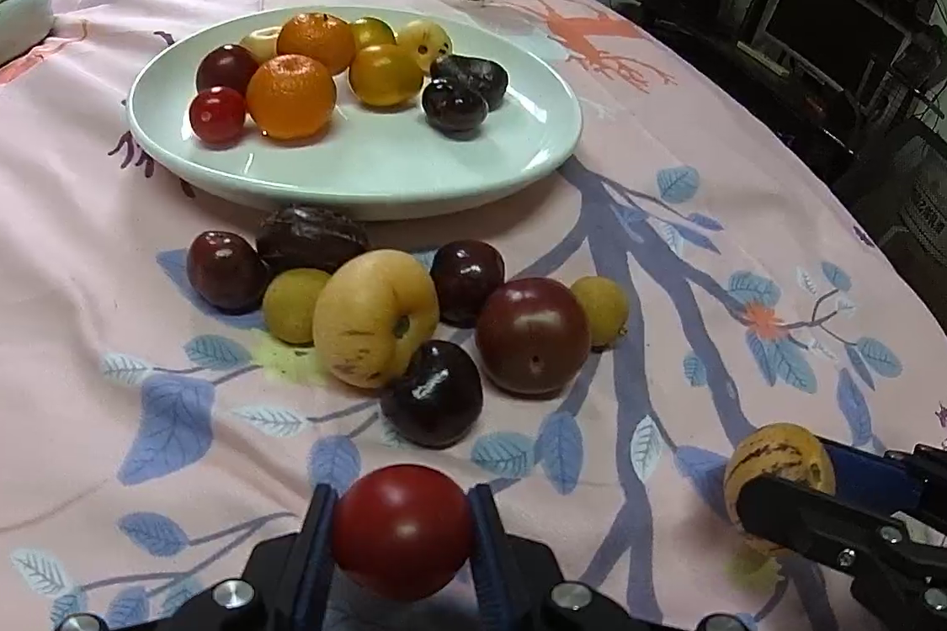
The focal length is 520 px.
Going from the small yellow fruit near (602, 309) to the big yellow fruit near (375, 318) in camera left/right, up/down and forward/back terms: 8.5 cm to the left, 0.7 cm down and 3.2 cm back.
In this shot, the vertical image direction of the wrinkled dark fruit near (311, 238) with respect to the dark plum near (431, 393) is up.
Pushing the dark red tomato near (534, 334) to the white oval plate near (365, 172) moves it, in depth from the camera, farther
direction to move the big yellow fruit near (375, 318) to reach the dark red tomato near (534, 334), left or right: right
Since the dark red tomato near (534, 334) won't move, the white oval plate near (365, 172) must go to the right in the image to meet it.
